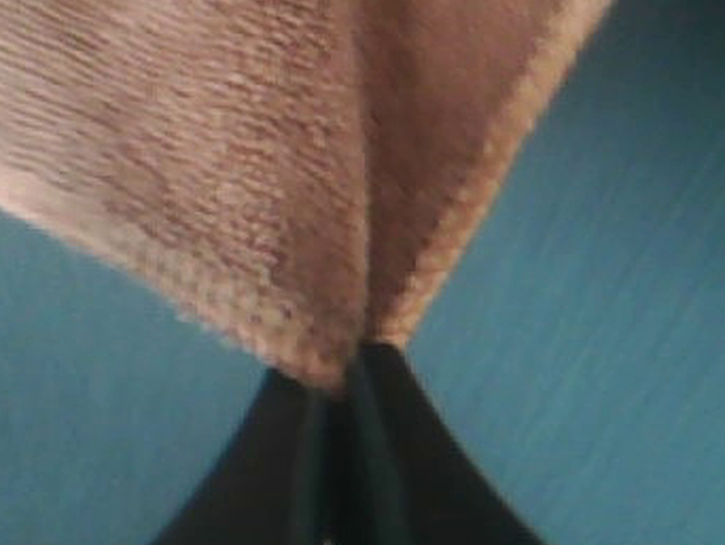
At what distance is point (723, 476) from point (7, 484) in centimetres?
17.3

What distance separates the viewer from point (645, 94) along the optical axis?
19.6cm

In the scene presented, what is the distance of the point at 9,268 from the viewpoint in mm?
236

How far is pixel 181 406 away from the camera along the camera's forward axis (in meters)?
0.255

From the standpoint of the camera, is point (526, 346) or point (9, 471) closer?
point (526, 346)

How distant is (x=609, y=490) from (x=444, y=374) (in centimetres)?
4.9

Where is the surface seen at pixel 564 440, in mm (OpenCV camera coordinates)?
(45, 37, 247)

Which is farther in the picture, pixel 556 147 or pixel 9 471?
pixel 9 471

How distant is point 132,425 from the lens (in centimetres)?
25.8

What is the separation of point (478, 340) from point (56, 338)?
0.316ft

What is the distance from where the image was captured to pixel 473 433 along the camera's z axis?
0.814 ft

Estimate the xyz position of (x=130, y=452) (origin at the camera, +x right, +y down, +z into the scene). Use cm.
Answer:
(-5.6, 4.3, 26.3)

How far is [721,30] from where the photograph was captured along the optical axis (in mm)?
187

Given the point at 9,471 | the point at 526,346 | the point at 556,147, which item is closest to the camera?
the point at 556,147

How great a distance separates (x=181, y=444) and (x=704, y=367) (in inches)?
4.80

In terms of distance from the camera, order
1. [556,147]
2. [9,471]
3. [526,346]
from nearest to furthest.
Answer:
[556,147]
[526,346]
[9,471]

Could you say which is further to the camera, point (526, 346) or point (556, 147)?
point (526, 346)

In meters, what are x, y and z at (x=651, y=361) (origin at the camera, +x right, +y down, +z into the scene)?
(0.061, 0.018, 0.231)

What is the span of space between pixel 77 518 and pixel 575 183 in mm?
156

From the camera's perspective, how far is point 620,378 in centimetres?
23.5

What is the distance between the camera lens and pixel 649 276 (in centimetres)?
21.9

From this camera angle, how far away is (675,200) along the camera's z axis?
208 millimetres
